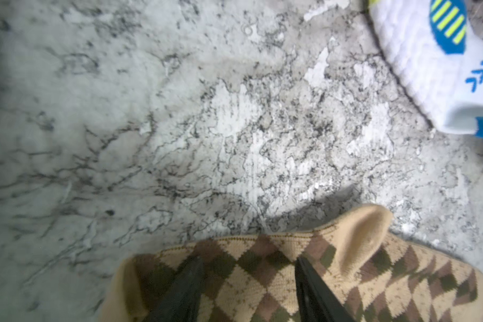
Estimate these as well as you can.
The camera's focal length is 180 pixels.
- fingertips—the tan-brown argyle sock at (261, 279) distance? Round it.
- approx 1 cm
